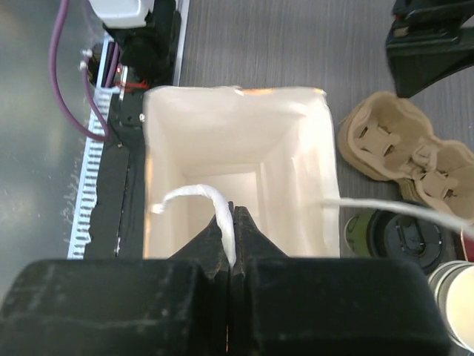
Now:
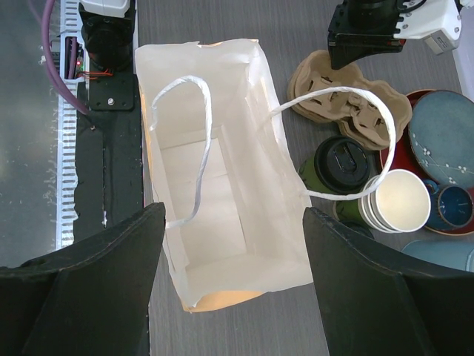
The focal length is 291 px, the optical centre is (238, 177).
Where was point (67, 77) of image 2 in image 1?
[103, 85]
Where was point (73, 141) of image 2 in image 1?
[99, 156]
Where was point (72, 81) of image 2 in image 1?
[108, 91]
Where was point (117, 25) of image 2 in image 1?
[149, 36]
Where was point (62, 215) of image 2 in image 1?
[76, 235]
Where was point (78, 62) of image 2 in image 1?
[118, 69]
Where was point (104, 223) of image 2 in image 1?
[116, 251]
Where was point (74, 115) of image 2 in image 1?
[102, 129]
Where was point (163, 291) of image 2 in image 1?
hidden
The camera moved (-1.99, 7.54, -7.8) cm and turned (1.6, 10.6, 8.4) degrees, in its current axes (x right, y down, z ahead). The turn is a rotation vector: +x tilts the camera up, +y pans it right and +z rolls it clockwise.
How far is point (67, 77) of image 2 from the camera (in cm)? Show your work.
Same point in image 1: (103, 85)
Lens distortion: small
Corrected for the turn = (103, 85) rotated by (-1.6, -10.6, -8.4) degrees = (19, 111)
Disparity in x = 19 − 67 = -48 px
Pixels from centre = 19 − 238 = -219 px
Depth = (focal length × move right − pixels from centre × move ahead) ÷ disparity = (291 × (-1.99) − (-219) × (-7.8)) ÷ (-48) = (-579.09 − 1708.2) ÷ (-48) = -2287.29 ÷ (-48) = 47.7 cm
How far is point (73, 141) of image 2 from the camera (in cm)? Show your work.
Same point in image 1: (99, 156)
Lens distortion: small
Corrected for the turn = (99, 156) rotated by (-1.6, -10.6, -8.4) degrees = (25, 189)
Disparity in x = 25 − 73 = -48 px
Pixels from centre = 25 − 238 = -213 px
Depth = (focal length × move right − pixels from centre × move ahead) ÷ disparity = (291 × (-1.99) − (-213) × (-7.8)) ÷ (-48) = (-579.09 − 1661.4) ÷ (-48) = -2240.49 ÷ (-48) = 46.7 cm
